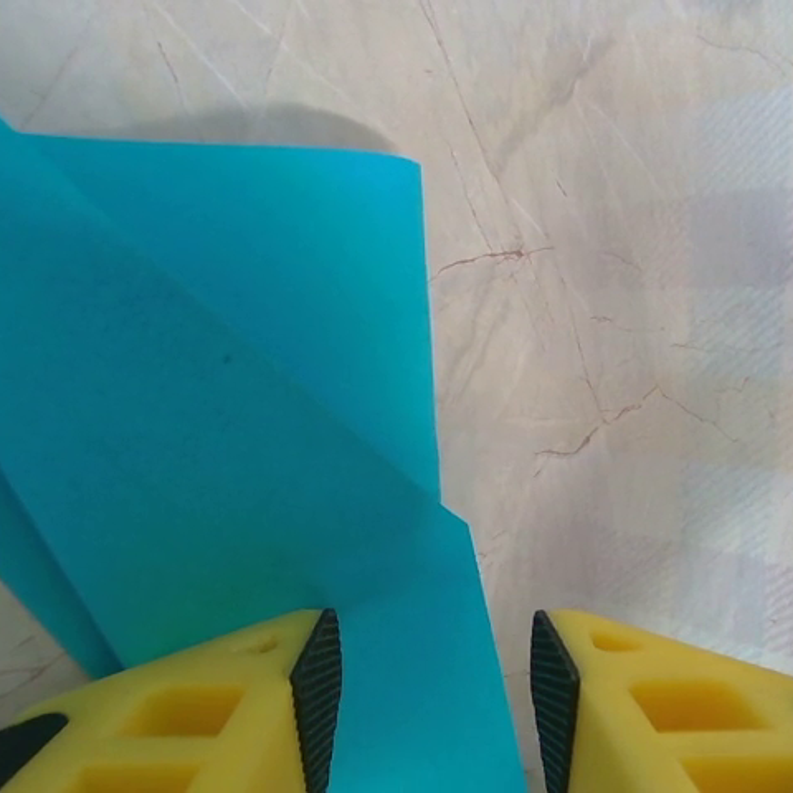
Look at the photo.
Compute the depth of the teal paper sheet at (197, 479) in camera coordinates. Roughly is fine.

The camera is 8 cm from the teal paper sheet at (197, 479).

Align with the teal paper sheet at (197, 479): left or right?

Left.

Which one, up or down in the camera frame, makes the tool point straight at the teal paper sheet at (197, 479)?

Go up to aim at the teal paper sheet at (197, 479).

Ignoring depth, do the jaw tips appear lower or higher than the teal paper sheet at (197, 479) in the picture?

In the picture, the jaw tips appear lower than the teal paper sheet at (197, 479).

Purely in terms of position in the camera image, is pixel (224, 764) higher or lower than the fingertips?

In the camera image, pixel (224, 764) appears lower than the fingertips.

